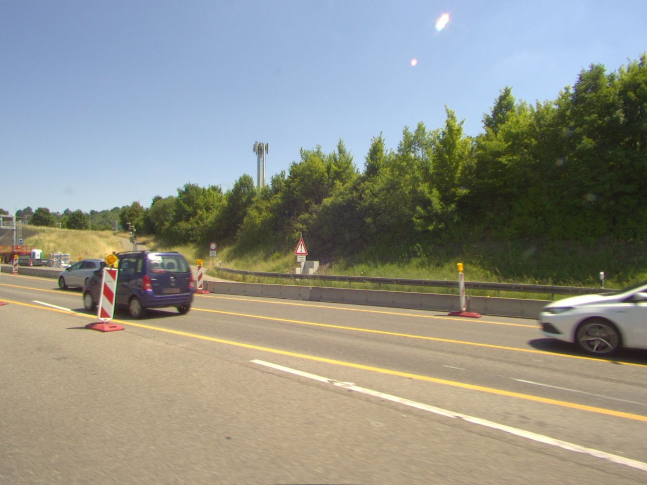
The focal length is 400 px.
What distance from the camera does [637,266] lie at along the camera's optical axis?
17.7 meters

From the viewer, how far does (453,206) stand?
25.1 m

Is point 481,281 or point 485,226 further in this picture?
point 485,226

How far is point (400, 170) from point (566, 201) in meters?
9.88

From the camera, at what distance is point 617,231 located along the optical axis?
20206 mm

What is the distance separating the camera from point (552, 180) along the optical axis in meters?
22.4

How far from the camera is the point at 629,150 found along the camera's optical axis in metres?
19.9

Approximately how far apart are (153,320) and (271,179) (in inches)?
1675

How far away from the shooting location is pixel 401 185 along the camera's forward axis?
91.5ft

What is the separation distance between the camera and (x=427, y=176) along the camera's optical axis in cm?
2697

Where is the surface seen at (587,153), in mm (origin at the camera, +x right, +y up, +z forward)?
(13312, 4292, 20443)

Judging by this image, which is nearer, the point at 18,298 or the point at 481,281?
the point at 18,298

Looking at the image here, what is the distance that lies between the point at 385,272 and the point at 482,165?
32.7ft

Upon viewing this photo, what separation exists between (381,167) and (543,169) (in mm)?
11905

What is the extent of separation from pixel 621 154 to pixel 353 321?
55.5ft

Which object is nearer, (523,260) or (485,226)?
(523,260)

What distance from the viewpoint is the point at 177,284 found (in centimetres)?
956

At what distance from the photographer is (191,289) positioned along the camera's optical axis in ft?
32.6

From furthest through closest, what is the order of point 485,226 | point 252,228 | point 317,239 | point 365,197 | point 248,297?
point 252,228
point 317,239
point 365,197
point 485,226
point 248,297

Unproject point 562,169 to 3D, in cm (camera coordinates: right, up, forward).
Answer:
(1246, 363, 2110)

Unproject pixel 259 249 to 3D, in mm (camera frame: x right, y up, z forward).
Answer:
(-7201, -793, 44192)

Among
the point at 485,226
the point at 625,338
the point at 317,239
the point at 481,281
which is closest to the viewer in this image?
the point at 625,338

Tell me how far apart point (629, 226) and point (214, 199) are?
66989 millimetres
